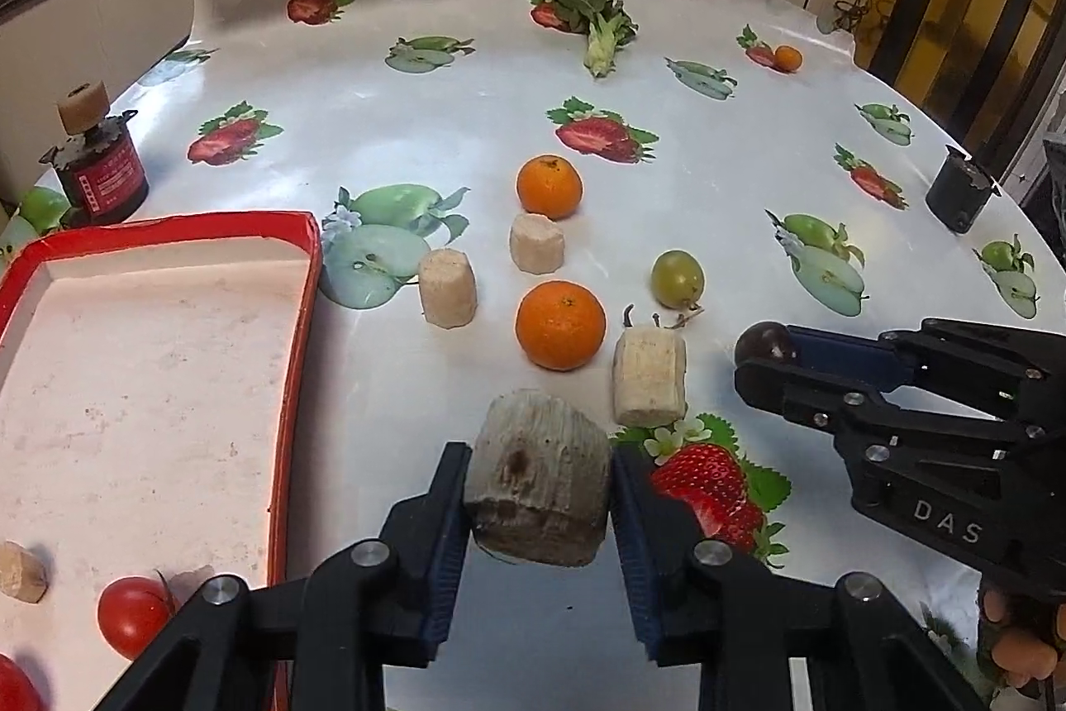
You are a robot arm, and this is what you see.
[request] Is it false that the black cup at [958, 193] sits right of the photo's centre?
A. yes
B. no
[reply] B. no
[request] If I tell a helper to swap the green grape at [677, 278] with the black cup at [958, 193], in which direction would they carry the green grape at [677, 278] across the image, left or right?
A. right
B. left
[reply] A. right
